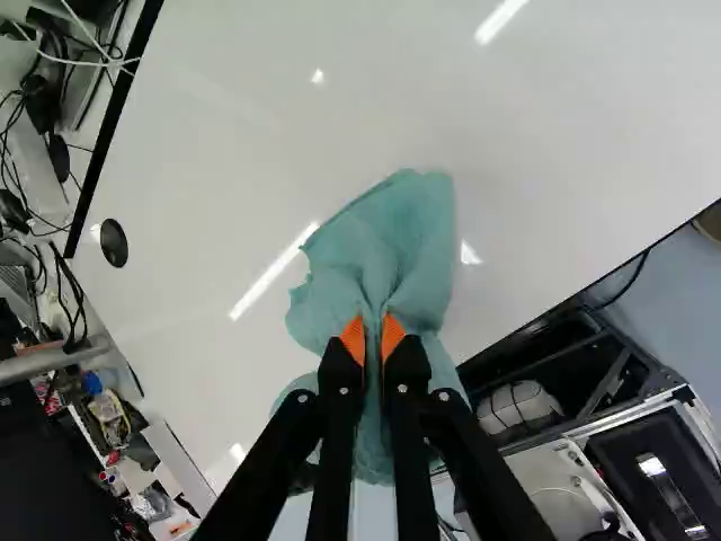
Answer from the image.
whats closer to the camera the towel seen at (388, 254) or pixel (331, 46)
the towel seen at (388, 254)

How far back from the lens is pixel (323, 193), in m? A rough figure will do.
Looks like 0.30 m.

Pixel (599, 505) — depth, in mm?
I'd estimate 436 mm.

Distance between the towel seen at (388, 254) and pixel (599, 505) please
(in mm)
I'd say 591 mm.

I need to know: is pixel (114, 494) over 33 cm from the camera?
Yes.

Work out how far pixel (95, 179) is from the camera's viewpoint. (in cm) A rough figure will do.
It's 47 cm away.

